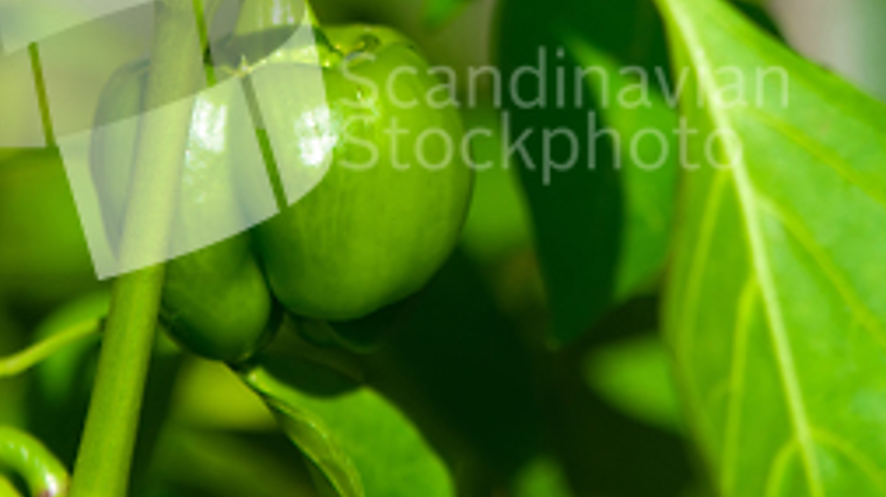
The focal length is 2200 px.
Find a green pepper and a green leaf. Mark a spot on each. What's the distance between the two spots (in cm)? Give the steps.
Green pepper: at (330, 222), depth: about 29.8 cm
Green leaf: at (579, 82), depth: about 35.9 cm
Offset across the image: about 4.4 cm
Depth offset = 35.9 - 29.8 = 6.1 cm
Distance = sqrt(offset across the image^2 + depth offset^2) = sqrt(4.4^2 + 6.1^2) = 7.5 cm
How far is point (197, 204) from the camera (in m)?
0.292
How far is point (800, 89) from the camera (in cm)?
28.4
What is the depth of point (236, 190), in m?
0.294
